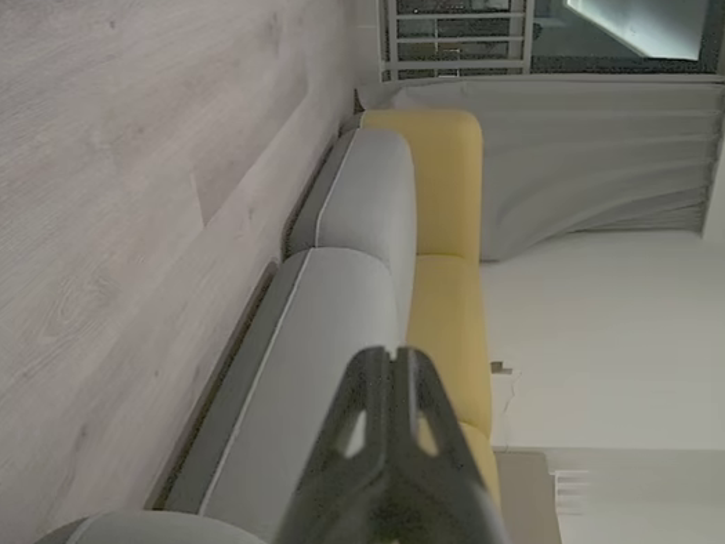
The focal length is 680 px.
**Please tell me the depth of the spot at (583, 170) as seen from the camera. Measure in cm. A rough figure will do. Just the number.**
383

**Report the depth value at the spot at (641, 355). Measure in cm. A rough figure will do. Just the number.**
296

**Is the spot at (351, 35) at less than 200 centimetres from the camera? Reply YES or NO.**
NO

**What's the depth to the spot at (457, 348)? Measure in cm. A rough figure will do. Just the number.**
247

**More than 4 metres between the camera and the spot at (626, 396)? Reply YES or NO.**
NO

